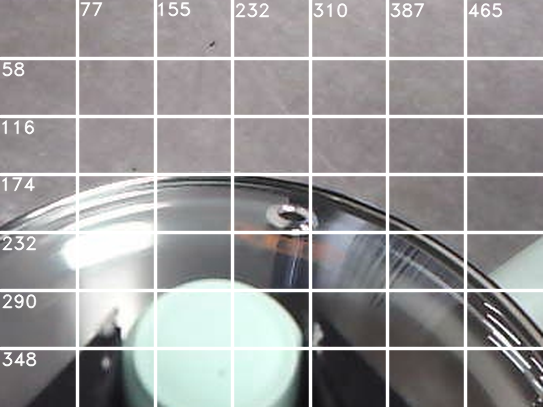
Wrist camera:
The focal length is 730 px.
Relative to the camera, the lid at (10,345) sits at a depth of 16.1 centimetres.
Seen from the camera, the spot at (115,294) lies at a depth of 17.0 centimetres.
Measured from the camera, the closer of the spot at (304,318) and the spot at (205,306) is the spot at (205,306).
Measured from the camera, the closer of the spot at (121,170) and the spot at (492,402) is the spot at (492,402).
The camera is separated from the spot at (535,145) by 44.0 centimetres.
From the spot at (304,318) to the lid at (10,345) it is 6.7 centimetres.
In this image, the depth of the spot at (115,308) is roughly 16.9 centimetres.
